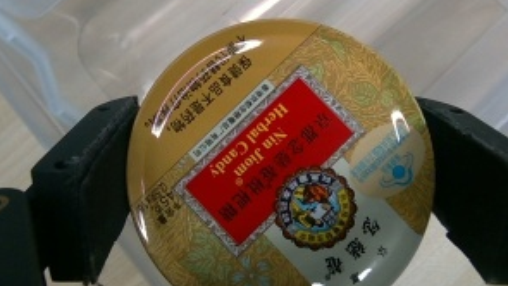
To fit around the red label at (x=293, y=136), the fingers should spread 13 mm.
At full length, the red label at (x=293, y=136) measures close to 33 mm.
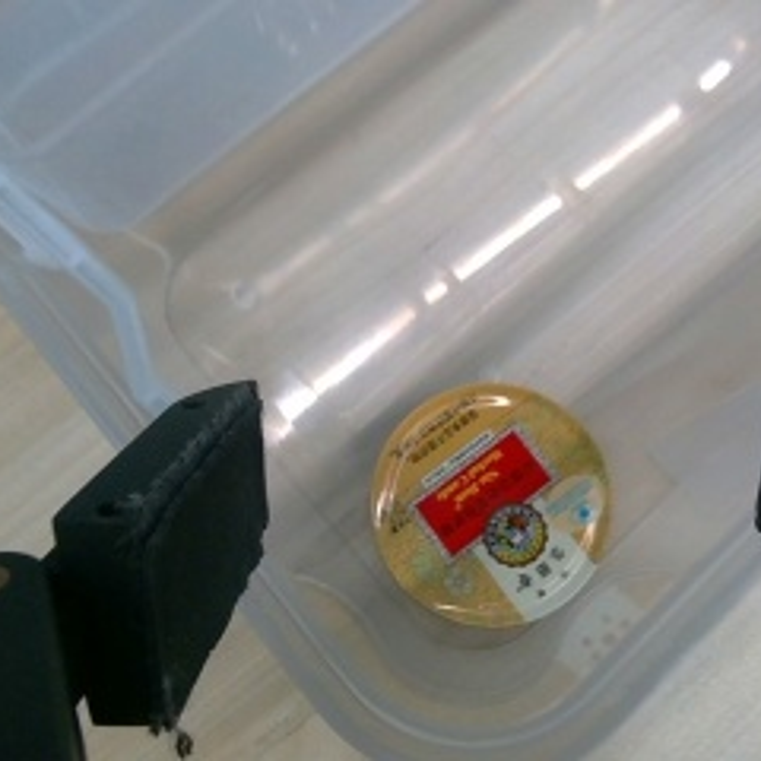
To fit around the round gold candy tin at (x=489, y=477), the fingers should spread 66 mm.
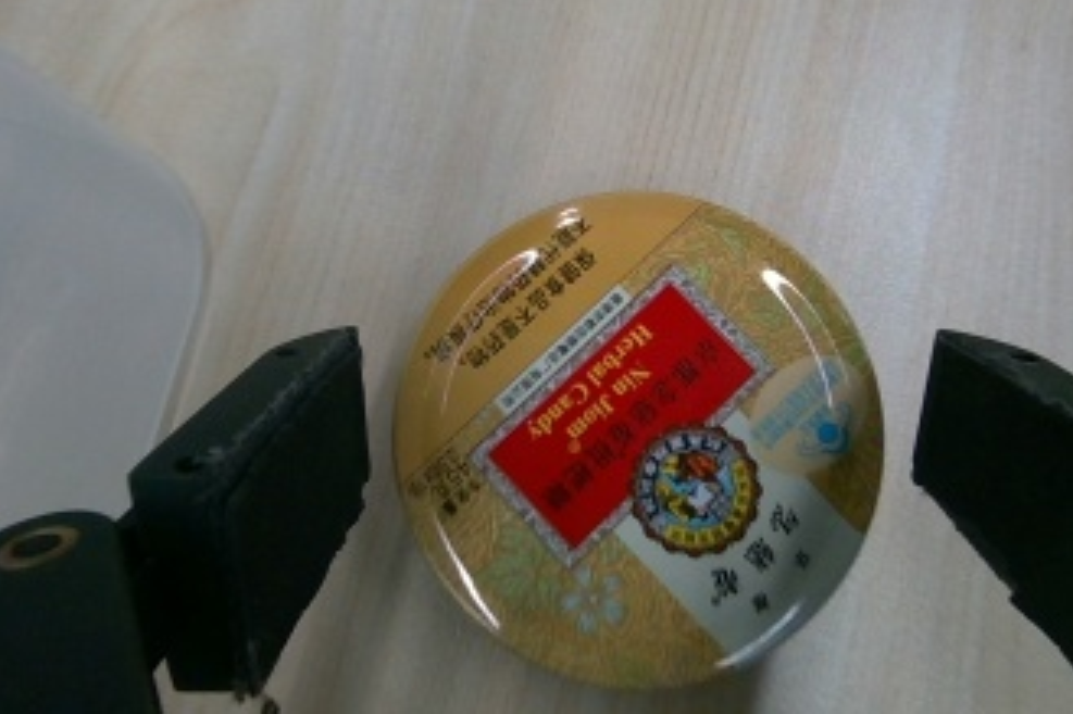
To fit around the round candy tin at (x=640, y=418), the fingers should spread 69 mm.
